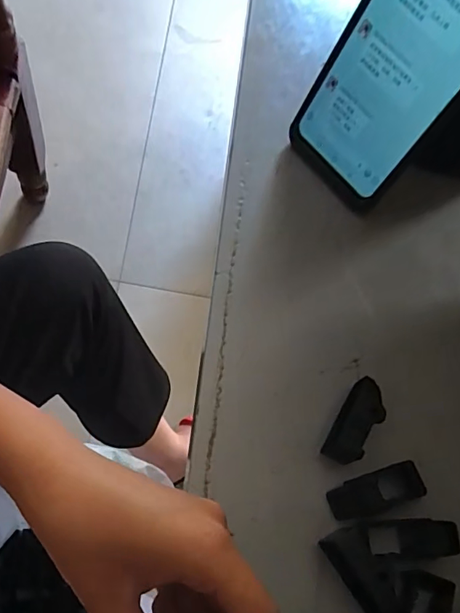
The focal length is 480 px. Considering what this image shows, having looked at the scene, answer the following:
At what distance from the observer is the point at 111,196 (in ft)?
3.324

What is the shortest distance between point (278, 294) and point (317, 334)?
3.6 cm

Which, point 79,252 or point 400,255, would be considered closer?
point 400,255

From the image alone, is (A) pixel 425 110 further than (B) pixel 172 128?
No

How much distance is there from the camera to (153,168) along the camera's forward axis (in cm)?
111.5

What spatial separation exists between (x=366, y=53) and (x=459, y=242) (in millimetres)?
135

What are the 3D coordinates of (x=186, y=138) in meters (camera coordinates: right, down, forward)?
(-0.115, -0.321, 1.162)

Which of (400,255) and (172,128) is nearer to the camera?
(400,255)

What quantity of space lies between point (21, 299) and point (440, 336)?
34.1 cm

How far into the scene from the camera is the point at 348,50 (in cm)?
34.6

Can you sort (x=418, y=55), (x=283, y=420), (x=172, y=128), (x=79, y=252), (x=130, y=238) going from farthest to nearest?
(x=172, y=128), (x=130, y=238), (x=79, y=252), (x=418, y=55), (x=283, y=420)

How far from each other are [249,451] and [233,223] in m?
0.153

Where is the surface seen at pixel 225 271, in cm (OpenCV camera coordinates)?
(-0.8, -1.4, 33.1)

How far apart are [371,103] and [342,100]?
1.9cm

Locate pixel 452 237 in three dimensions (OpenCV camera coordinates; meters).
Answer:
(0.145, -0.034, 0.385)

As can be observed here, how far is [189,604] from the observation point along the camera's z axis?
0.194 meters

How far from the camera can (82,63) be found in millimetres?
1260

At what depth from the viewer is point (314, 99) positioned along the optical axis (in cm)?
36.8

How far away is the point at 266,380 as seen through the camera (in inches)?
11.88

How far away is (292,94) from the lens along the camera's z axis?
417 mm

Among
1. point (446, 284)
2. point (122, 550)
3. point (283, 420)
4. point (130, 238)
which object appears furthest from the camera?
point (130, 238)

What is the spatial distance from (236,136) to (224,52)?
981 mm

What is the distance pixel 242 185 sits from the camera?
36.6 cm
